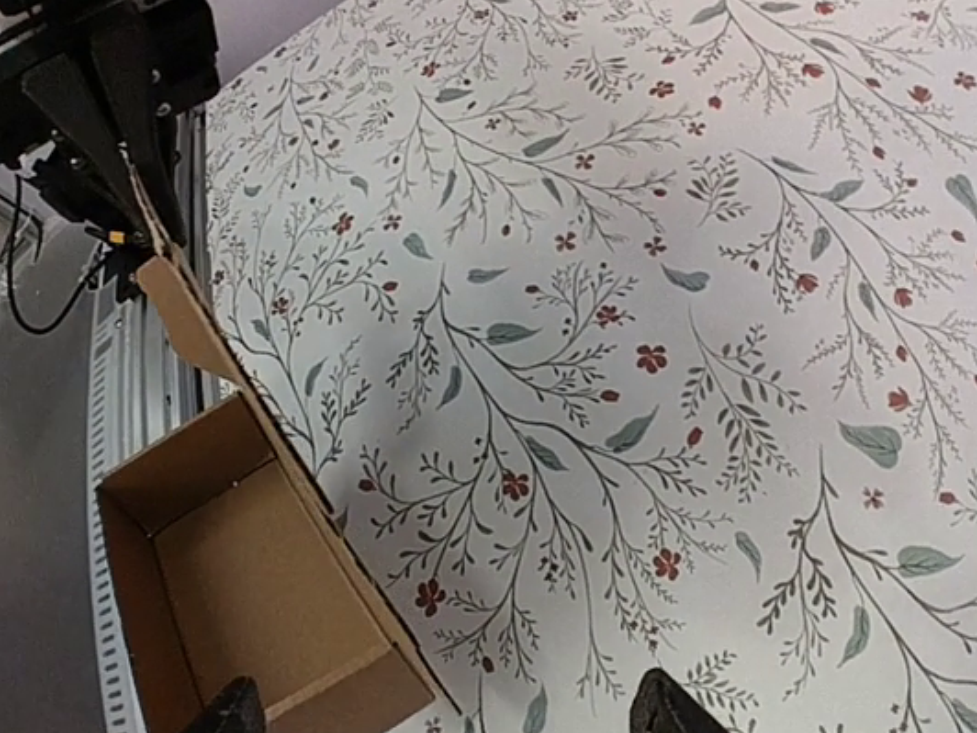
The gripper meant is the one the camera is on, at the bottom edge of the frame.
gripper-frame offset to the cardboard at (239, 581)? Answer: Left: 3.9 in / down: 4.7 in / forward: 6.2 in.
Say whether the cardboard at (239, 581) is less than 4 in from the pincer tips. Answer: Nope.
